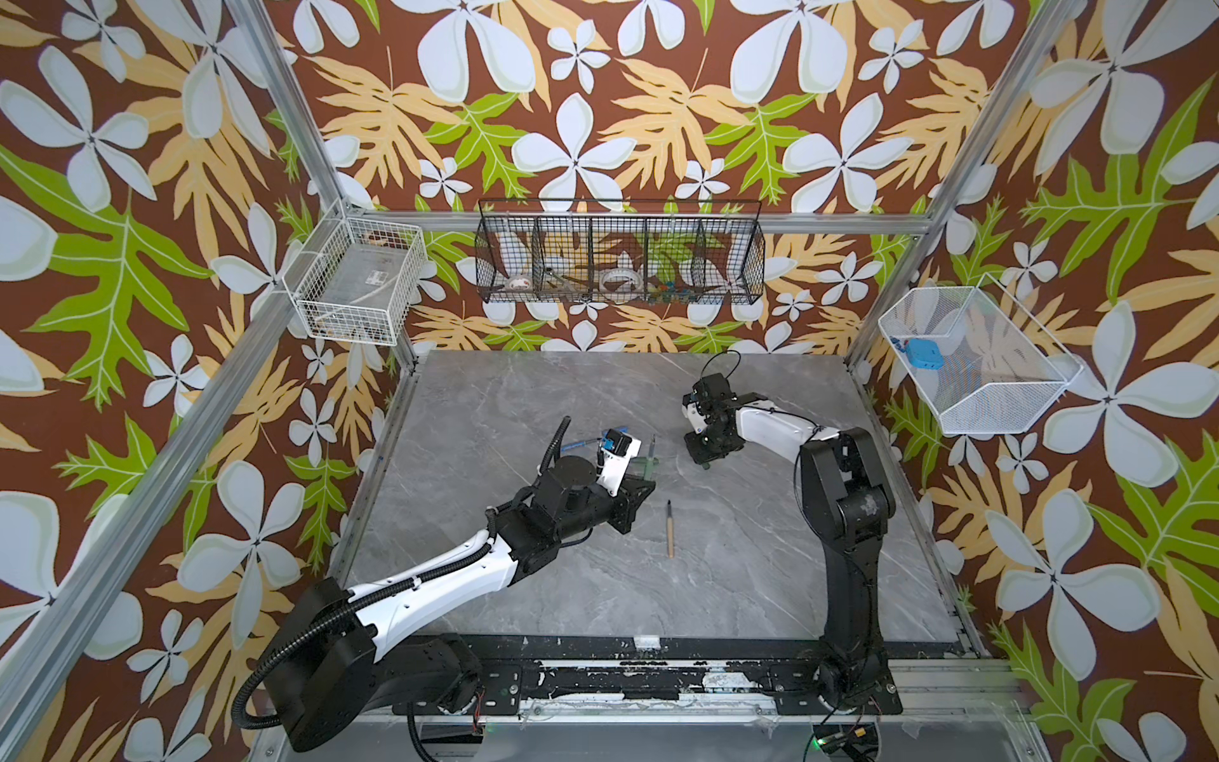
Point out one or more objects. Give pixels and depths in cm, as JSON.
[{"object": "white mesh basket", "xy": [985, 364], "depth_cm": 82.4}, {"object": "blue object in basket", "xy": [925, 354], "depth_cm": 87.2}, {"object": "black base rail", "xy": [527, 675], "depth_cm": 77.2}, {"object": "white wire basket", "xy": [357, 280], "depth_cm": 87.4}, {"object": "black wire basket", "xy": [539, 250], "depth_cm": 98.6}]
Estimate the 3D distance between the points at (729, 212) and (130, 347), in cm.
95.5
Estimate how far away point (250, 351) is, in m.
0.672
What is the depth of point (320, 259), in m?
0.838
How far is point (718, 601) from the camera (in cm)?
84.7
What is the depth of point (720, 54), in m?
0.741
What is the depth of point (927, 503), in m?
0.986
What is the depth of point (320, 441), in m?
0.893
